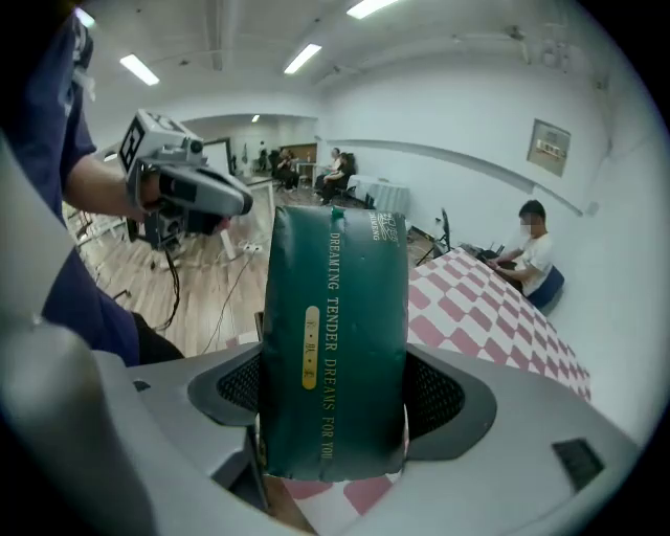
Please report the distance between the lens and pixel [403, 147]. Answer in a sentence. The estimated depth of pixel [403, 147] from the camera is 218.3 centimetres.
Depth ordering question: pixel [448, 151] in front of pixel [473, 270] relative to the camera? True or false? False
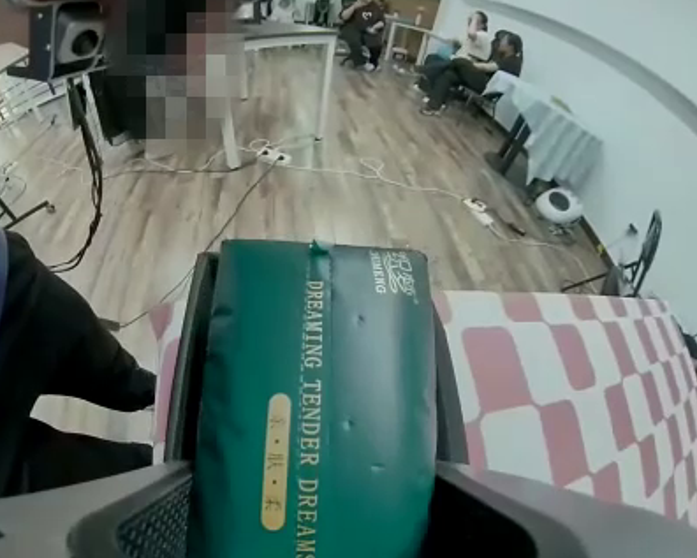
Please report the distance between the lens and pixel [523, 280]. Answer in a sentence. The estimated depth of pixel [523, 280] from the camera is 148.8 centimetres.
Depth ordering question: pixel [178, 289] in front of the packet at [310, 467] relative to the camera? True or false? False
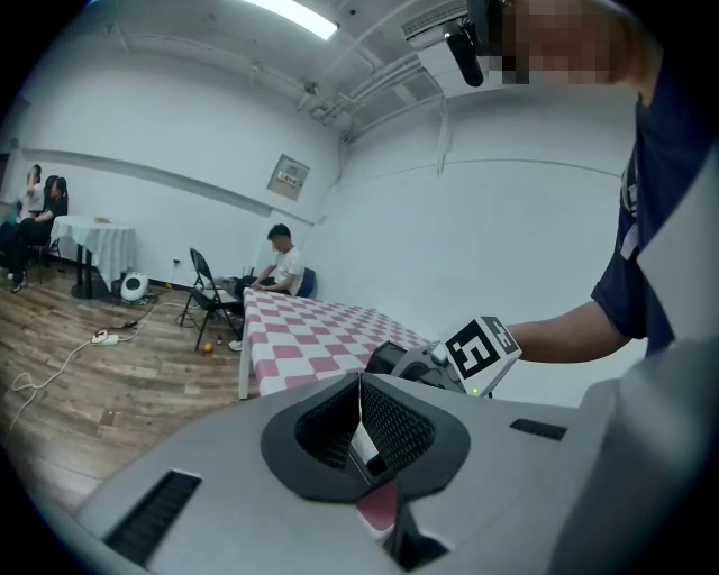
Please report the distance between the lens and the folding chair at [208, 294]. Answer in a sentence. The estimated depth of the folding chair at [208, 294] from the camera is 112.9 centimetres.
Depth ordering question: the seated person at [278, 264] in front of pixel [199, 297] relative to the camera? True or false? False
